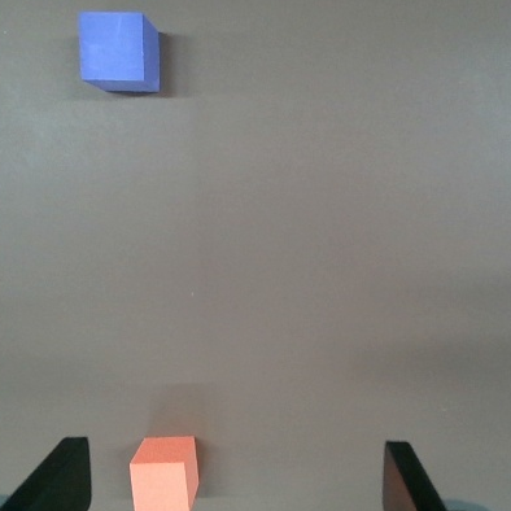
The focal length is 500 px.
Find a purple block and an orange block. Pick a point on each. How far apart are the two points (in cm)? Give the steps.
Purple block: at (118, 51), depth ≈ 45.6 cm
Orange block: at (164, 476), depth ≈ 54.0 cm
Gap in the image plane ≈ 42.5 cm
Depth gap = 54.0 - 45.6 = 8.4 cm
Straight-line distance = sqrt(gap in the image plane^2 + depth gap^2) = sqrt(42.5^2 + 8.4^2) = 43.3 cm
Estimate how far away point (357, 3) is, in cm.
50.7
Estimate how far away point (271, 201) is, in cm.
54.5
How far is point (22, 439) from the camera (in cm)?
60.0
